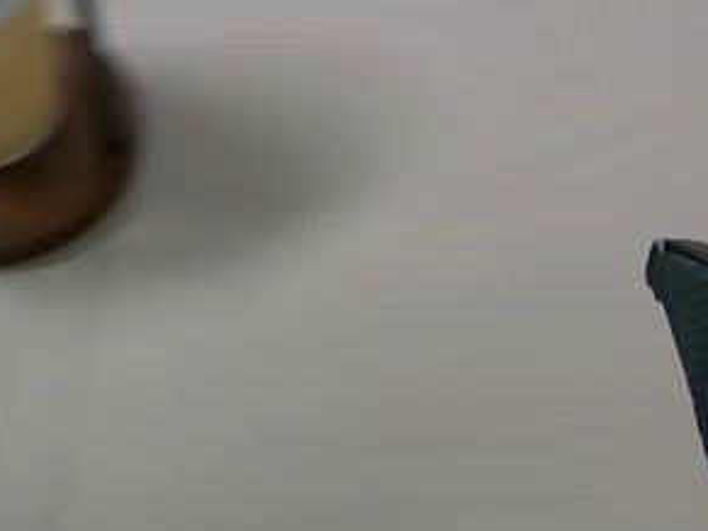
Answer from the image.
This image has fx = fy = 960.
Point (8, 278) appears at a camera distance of 11.3 in.
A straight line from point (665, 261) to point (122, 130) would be 9.5 in long.
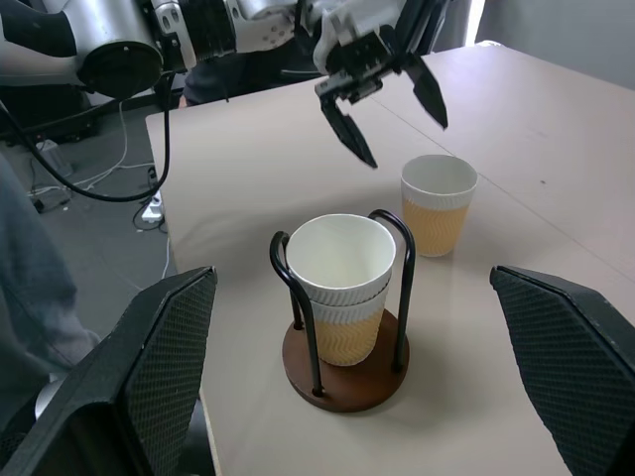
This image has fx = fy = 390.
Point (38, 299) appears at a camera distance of 33.7 in.
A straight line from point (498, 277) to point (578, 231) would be 15.1 in long.
